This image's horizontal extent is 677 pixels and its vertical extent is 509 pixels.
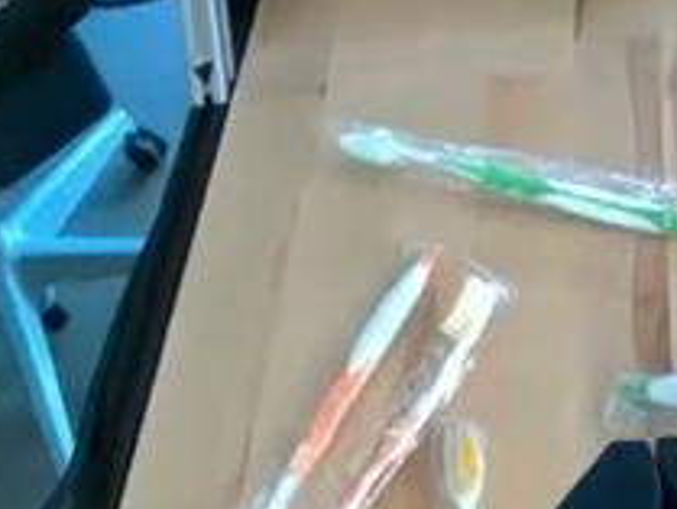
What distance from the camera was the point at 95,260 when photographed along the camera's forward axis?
1567 mm

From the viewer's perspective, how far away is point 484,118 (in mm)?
523

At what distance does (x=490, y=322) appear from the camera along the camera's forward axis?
449mm

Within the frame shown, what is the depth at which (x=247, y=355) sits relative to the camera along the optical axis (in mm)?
478

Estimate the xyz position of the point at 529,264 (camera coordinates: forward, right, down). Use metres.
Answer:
(0.461, 0.085, 0.004)

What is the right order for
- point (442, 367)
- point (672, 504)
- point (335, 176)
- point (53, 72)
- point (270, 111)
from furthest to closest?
point (53, 72) → point (270, 111) → point (335, 176) → point (442, 367) → point (672, 504)

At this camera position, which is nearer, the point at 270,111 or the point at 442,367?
the point at 442,367

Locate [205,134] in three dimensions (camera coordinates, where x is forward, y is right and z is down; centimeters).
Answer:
(57.5, -6.5, -6.2)

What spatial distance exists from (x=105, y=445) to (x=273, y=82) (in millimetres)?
216

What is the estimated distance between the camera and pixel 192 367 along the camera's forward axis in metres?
0.483

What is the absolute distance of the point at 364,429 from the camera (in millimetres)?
433

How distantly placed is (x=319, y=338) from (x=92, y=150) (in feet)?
4.317

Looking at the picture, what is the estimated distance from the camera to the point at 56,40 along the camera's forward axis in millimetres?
1138

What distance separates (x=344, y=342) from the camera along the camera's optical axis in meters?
0.466

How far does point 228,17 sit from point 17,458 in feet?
3.533

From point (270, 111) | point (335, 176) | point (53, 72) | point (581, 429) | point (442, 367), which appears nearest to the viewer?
point (581, 429)

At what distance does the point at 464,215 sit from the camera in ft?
1.603

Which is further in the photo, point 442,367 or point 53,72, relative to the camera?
point 53,72

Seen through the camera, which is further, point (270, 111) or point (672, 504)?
point (270, 111)

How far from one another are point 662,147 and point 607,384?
131 millimetres

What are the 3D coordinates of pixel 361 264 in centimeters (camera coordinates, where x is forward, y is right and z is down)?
(49.1, 1.2, 0.5)

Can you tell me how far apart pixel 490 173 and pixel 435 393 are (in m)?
0.118

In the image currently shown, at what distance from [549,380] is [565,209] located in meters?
0.091
